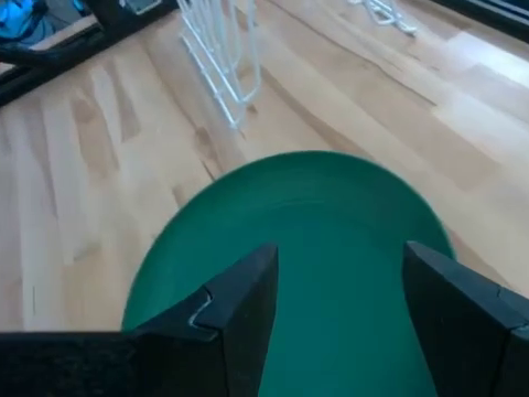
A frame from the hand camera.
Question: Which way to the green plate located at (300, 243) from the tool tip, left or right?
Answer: Left

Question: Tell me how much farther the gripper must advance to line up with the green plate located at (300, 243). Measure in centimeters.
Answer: Approx. 17.7cm

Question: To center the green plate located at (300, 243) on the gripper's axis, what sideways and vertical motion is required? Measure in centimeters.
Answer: Left: 2.7cm, down: 9.0cm

